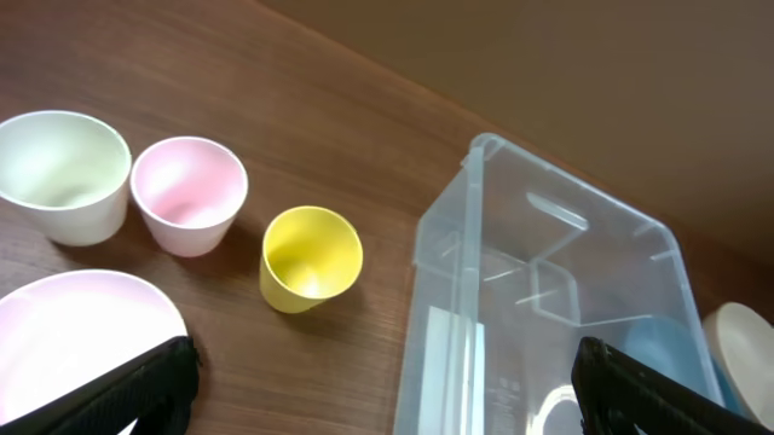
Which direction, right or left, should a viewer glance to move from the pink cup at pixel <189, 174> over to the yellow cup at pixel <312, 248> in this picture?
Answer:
right
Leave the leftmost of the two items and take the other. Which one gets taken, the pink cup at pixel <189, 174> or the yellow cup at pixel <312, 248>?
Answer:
the yellow cup
